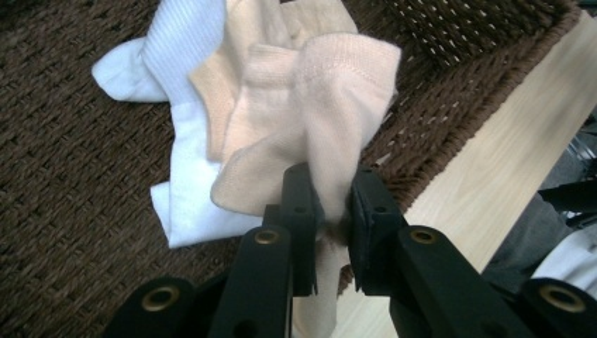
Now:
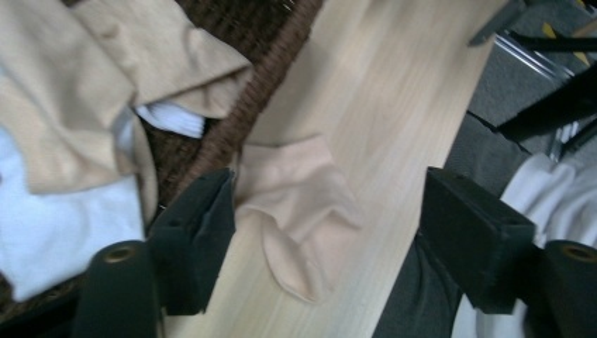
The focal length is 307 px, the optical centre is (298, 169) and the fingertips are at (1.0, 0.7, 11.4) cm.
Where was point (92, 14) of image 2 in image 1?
[287, 16]
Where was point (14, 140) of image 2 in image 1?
[206, 109]
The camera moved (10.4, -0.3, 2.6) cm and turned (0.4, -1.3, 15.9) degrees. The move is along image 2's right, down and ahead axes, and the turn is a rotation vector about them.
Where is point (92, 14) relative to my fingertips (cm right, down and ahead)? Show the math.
Match in image 1: (287, 16)
Lens distortion: small
Corrected for the turn = (287, 16) rotated by (-0.4, 1.3, -15.9) degrees = (253, 27)
Shift in x = 253 - 92 = 161 px
Pixels from centre = 253 - 298 = -45 px
Depth = (focal length · move right - pixels from centre · move ahead) / shift = (307 · 10.4 - (-45) · 2.6) / 161 = (3192.8 - (-117)) / 161 = 3309.8 / 161 = 20.6 cm
Right of the camera ≈ -14.0 cm
Down from the camera ≈ -10.5 cm
From the fingertips = (right, down, depth) - fingertips = (-14.0, -10.5, 20.6) - (1.0, 0.7, 11.4) = (-15.0, -11.2, 9.2) cm
Is that point where the fingertips would close? no
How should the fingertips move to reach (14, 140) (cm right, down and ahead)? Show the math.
Match in image 1: (206, 109)
Lens distortion: small
Corrected for the turn = (206, 109) rotated by (-0.4, 1.3, -15.9) degrees = (201, 138)
Shift in x = 201 - 14 = 187 px
Pixels from centre = 201 - 298 = -97 px
Depth = (focal length · move right - pixels from centre · move ahead) / shift = (307 · 10.4 - (-97) · 2.6) / 187 = (3192.8 - (-252.2)) / 187 = 3445 / 187 = 18.4 cm
Right of the camera ≈ -17.2 cm
Down from the camera ≈ -1.8 cm
From the fingertips = (right, down, depth) - fingertips = (-17.2, -1.8, 18.4) - (1.0, 0.7, 11.4) = (-18.2, -2.5, 7.0) cm
Is that point where the fingertips would close? no
